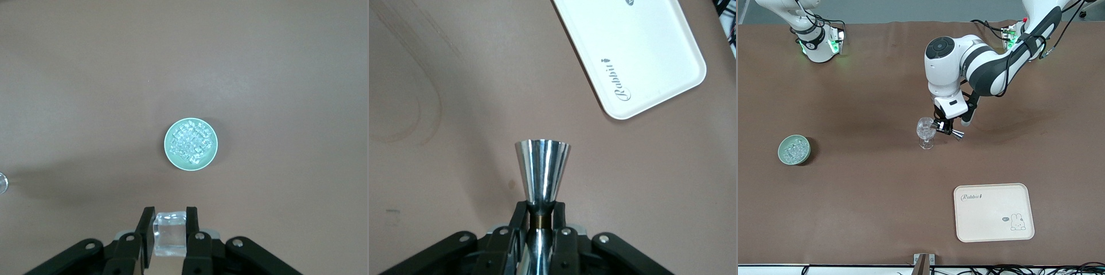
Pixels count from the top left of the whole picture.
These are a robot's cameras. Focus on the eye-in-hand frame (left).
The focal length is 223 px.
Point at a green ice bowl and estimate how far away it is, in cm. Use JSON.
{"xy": [191, 143], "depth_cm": 58.2}
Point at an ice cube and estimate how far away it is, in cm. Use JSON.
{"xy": [171, 233], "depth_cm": 14.0}
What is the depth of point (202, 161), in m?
0.578
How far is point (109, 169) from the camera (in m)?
0.621
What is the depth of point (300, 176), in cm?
61.2
